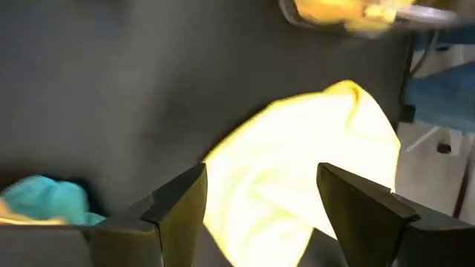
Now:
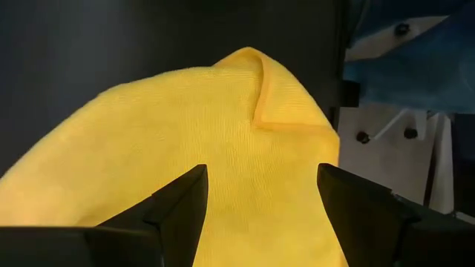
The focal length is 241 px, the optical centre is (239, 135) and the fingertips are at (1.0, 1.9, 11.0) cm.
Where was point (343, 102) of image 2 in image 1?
[401, 119]
